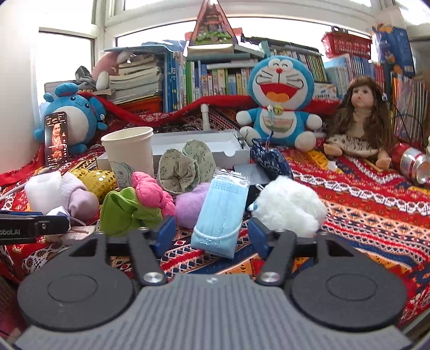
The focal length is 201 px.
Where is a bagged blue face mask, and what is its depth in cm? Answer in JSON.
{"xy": [222, 215], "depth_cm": 17.5}
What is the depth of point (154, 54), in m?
0.58
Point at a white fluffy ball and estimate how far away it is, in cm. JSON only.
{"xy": [289, 206], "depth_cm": 17.1}
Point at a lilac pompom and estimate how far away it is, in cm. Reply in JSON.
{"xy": [189, 204], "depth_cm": 20.9}
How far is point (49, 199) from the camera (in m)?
0.21
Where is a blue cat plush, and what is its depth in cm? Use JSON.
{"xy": [281, 99], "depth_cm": 44.3}
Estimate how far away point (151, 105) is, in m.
0.61
